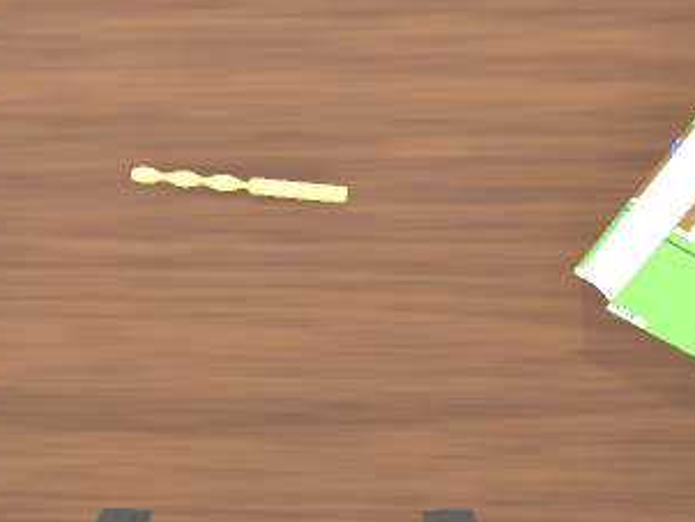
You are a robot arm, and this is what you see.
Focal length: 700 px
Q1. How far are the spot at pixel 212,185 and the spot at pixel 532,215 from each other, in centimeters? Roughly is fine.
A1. 10

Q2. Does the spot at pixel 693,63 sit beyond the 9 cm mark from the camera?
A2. yes

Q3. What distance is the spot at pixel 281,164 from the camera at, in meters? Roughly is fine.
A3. 0.22

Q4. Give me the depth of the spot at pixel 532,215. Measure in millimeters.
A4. 231

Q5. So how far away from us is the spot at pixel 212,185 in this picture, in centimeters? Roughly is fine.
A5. 21

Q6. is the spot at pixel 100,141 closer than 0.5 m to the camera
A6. yes

